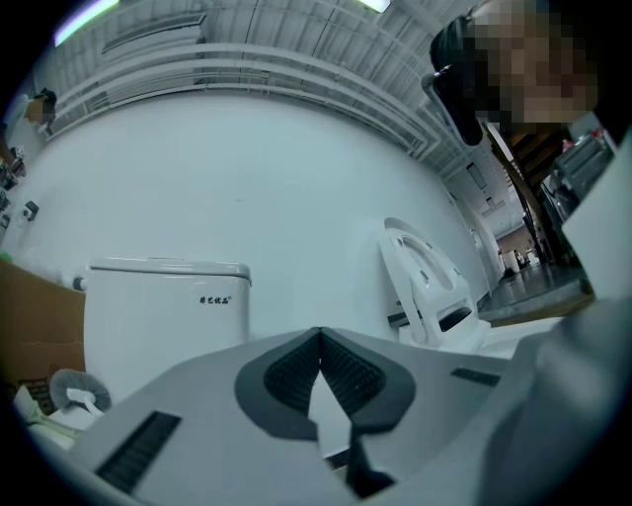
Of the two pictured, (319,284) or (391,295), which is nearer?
(319,284)

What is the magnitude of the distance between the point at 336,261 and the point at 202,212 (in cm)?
50.6

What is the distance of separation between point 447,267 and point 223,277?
793 millimetres

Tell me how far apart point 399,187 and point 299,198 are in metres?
0.922

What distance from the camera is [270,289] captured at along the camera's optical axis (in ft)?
1.396

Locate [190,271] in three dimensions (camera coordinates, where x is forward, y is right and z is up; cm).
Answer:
(19.2, -19.7, -2.7)

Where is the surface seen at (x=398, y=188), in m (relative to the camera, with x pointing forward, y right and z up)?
(1.035, 0.655, 0.524)

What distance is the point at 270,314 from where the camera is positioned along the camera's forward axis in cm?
39.7

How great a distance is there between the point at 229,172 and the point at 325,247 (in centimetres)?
51.3

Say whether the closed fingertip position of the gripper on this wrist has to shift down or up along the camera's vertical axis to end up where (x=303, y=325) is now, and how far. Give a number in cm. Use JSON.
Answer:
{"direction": "down", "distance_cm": 16.0}

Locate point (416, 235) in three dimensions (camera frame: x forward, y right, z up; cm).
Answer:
(66.7, 50.8, 9.4)

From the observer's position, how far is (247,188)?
53.0 cm

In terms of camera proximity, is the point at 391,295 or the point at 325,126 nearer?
the point at 391,295

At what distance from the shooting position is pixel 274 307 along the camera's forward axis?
1.341ft

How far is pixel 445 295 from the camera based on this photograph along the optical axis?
1.251 ft

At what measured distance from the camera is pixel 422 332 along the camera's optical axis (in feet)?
1.153

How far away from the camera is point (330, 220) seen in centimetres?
61.5

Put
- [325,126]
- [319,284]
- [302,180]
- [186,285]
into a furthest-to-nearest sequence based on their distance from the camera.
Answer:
[325,126], [302,180], [319,284], [186,285]

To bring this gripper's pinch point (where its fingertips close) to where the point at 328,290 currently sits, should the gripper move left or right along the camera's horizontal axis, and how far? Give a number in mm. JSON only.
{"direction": "right", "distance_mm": 34}

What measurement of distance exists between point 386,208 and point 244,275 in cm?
87.8

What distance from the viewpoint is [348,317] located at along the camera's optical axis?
47.8cm

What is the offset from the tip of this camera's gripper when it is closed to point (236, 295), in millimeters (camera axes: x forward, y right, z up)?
(95, -127, -8)

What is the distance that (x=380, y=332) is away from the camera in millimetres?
499

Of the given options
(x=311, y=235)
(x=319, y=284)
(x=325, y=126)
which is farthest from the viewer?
(x=325, y=126)

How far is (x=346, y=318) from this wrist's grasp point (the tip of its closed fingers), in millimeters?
410

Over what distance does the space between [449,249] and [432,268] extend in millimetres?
783

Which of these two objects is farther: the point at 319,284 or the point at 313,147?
the point at 313,147
